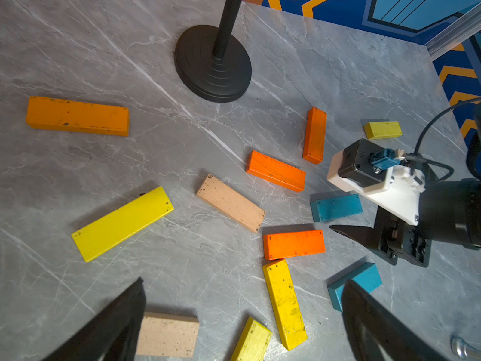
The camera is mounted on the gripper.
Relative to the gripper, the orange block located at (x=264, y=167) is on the right.
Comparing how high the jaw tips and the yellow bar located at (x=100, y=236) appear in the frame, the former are lower.
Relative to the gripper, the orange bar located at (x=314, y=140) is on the right.
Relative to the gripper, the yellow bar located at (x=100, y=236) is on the left.
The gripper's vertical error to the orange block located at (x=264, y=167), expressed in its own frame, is 3cm down.
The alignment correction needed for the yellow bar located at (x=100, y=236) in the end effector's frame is 14cm left and 5cm down.
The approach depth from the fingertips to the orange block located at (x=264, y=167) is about 19cm.
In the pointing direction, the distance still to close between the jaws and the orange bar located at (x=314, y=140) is 26cm.
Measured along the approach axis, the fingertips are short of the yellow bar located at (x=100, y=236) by 9cm.
